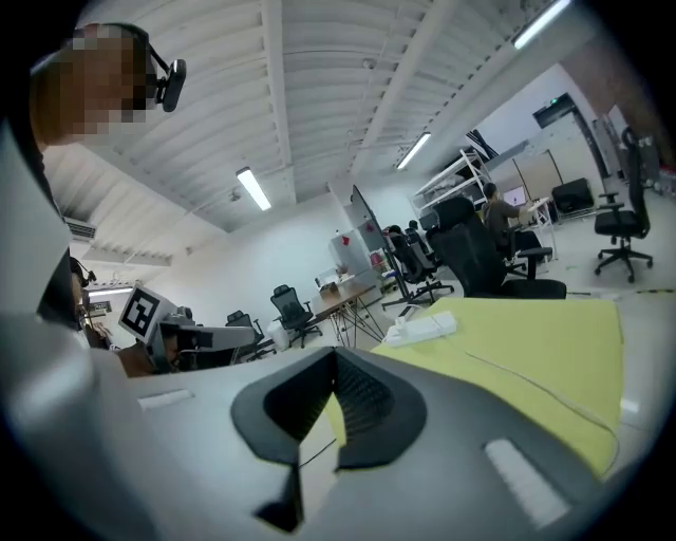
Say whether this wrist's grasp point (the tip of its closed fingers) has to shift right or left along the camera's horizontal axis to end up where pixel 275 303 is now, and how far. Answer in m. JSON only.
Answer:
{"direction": "left", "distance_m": 1.127}

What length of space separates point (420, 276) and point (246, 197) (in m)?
3.246

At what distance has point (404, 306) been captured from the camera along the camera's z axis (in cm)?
232.0

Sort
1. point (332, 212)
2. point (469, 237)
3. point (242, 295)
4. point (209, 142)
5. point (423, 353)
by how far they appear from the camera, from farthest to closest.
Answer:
point (332, 212) → point (242, 295) → point (209, 142) → point (469, 237) → point (423, 353)

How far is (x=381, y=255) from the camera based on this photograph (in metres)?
3.074

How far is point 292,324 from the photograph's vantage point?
8.594 ft

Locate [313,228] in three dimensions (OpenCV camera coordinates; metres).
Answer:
(-0.517, -0.861, 3.501)

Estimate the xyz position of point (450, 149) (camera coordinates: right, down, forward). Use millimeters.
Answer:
(2978, -3062, 3041)

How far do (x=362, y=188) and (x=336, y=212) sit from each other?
96.7 centimetres

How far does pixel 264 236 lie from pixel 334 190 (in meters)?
1.921

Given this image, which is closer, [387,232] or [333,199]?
[387,232]

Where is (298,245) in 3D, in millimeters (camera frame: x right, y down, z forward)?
(-829, -467, 3415)

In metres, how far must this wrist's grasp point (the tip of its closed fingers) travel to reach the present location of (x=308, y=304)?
3.054

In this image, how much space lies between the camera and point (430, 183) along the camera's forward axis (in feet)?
10.382

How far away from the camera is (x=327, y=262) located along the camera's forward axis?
3.489 m

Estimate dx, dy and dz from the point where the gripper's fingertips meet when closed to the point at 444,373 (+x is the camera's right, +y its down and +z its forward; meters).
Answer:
(0.252, 0.189, 0.173)

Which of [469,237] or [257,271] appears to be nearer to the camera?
[469,237]

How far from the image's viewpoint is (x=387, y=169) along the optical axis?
3958mm

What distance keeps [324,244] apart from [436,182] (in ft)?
10.461

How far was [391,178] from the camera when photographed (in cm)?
396.3

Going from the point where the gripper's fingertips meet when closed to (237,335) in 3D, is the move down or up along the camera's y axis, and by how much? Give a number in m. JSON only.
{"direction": "down", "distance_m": 0.044}

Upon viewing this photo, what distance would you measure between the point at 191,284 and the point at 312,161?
3656 millimetres

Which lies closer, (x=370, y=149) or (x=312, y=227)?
(x=370, y=149)

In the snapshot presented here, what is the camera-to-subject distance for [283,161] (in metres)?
2.061

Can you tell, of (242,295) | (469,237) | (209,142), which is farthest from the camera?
(242,295)

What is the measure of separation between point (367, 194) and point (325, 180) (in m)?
1.075

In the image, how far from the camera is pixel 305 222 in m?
3.490
